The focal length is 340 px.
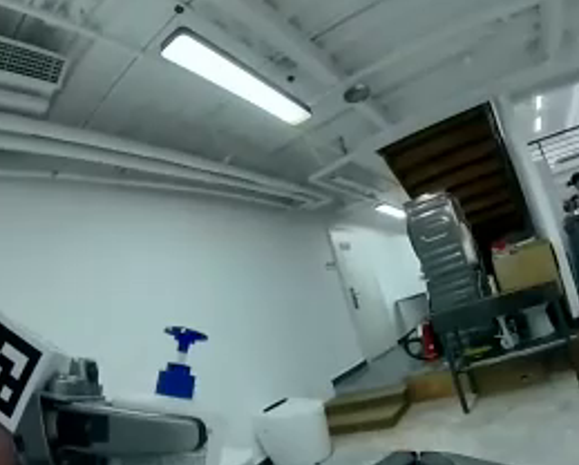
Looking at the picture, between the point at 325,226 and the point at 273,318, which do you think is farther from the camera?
the point at 325,226

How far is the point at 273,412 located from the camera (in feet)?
8.879

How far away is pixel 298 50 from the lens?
217.5 cm

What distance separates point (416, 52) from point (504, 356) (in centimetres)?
261.6

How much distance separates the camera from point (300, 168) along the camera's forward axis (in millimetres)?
4269

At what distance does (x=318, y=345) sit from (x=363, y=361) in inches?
37.87

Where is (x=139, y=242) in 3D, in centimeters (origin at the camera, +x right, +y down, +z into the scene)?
(-121.6, 6.0, 286.4)

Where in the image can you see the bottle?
[182,365]

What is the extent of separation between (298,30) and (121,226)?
194.0cm

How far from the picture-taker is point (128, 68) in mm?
2271

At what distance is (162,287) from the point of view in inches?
112.27

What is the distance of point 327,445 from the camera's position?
2540mm

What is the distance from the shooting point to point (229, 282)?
3.394 metres

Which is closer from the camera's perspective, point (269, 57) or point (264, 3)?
point (264, 3)

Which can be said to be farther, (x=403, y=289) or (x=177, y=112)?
(x=403, y=289)

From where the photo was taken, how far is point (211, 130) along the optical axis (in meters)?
3.203

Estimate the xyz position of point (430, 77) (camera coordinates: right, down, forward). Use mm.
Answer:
(1208, -1496, 2893)

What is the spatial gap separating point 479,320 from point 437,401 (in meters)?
1.134
